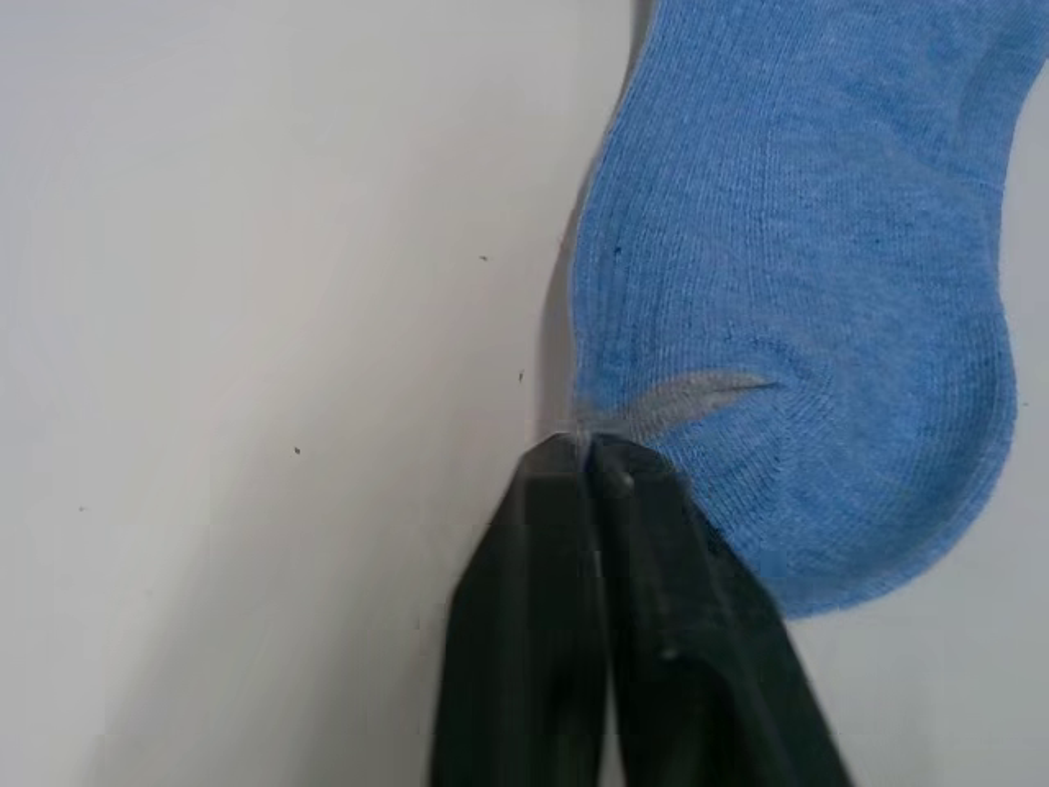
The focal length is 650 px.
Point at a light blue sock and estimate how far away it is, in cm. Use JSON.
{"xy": [789, 318], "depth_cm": 11.6}
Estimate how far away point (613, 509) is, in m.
0.073
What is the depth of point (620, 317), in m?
0.116
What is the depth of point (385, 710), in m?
0.102
